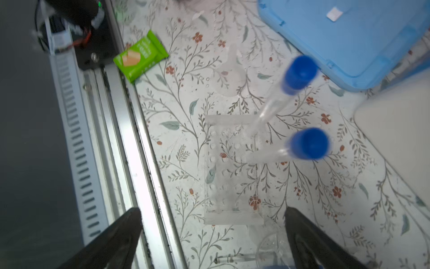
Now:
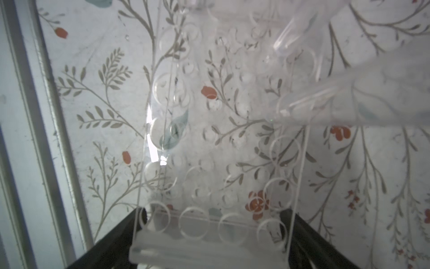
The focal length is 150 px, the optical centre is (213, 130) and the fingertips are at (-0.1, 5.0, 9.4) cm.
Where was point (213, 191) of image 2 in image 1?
[232, 199]
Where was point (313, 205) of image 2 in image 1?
[280, 197]
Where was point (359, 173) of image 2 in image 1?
[296, 178]
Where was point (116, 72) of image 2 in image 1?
[183, 154]
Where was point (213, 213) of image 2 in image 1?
[234, 210]
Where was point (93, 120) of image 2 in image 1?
[175, 177]
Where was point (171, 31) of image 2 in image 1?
[204, 134]
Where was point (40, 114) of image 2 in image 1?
[151, 179]
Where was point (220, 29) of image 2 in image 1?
[223, 129]
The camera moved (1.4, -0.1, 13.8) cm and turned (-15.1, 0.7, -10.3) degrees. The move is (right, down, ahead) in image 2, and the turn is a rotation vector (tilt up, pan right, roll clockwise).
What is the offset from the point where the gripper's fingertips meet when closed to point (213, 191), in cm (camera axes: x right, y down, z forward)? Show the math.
Match in image 1: (232, 199)
Lens distortion: small, but non-square pixels can throw off triangulation
Depth by eye: about 10.4 cm
Right of the camera: about 0.0 cm
Down from the camera: about 3.9 cm
Offset = (right, down, depth) - fingertips = (0.0, 3.9, 10.4) - (-0.1, 5.0, 9.4) = (0.1, -1.1, 1.0) cm
Would the fingertips close on that exact spot? maybe
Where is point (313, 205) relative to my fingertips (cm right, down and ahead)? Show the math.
Match in image 1: (280, 197)
Lens distortion: small
Corrected for the turn = (280, 197) rotated by (15.1, -0.7, 10.3) degrees = (264, 163)
Parallax in x = 264 - 313 = -49 px
Pixels from centre = 264 - 213 = 51 px
Depth = (focal length * move right - pixels from centre * move ahead) / parallax = (150 * 1.4 - 51 * 13.8) / (-49) = (210 - 703.8) / (-49) = -493.8 / (-49) = 10.1 cm
Right of the camera: about 6.7 cm
Down from the camera: about 4.7 cm
Offset = (right, down, depth) - fingertips = (6.7, 4.7, 10.1) - (-0.1, 5.0, 9.4) = (6.8, -0.3, 0.7) cm
Would the fingertips close on that exact spot? no
